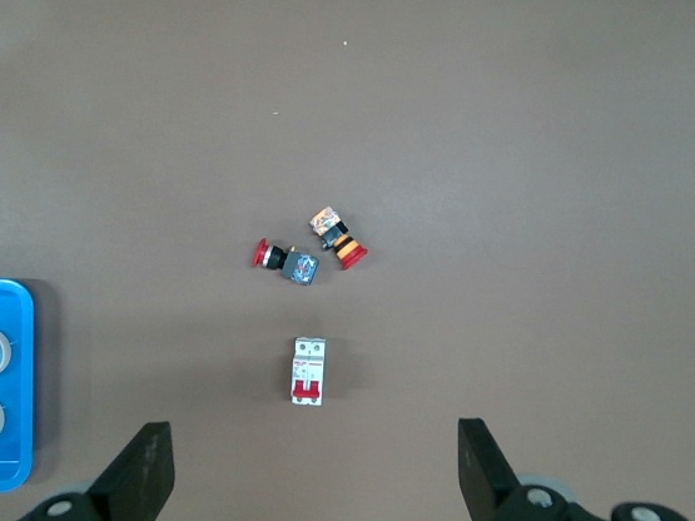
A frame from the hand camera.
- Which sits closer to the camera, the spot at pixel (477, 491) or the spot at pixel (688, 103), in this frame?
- the spot at pixel (477, 491)
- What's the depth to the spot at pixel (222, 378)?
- around 62.9 centimetres
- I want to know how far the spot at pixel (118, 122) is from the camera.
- around 61.8 centimetres
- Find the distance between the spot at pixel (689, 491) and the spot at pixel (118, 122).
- around 89.3 centimetres
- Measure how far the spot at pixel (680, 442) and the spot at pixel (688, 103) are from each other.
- around 45.0 centimetres
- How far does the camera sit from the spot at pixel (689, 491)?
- around 64.4 centimetres
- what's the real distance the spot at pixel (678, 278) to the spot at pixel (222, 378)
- around 61.3 centimetres
